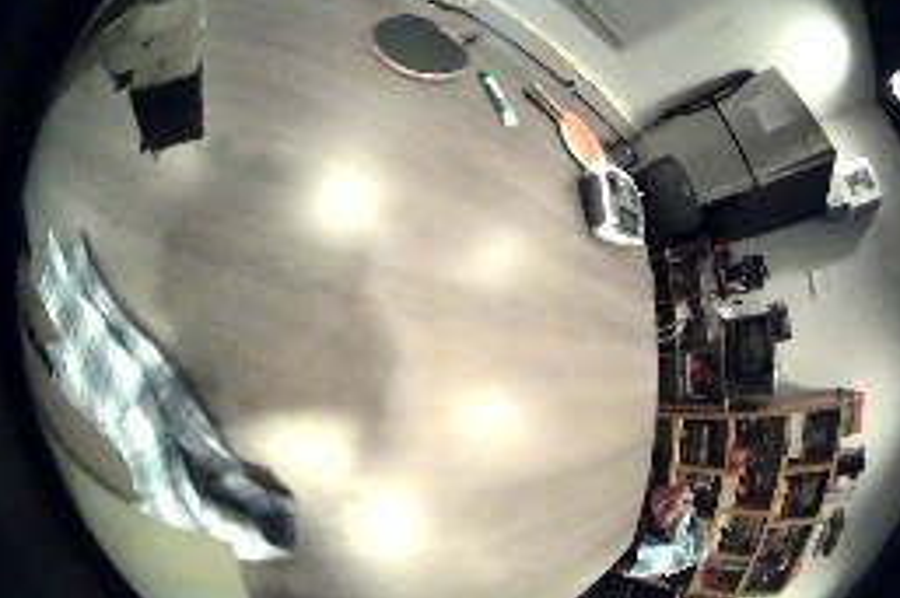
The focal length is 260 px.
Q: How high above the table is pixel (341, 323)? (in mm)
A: 0 millimeters.
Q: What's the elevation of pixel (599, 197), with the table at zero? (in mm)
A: 38 millimeters.
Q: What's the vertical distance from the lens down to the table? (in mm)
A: 239 millimeters.
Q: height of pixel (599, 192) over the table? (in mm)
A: 40 millimeters.
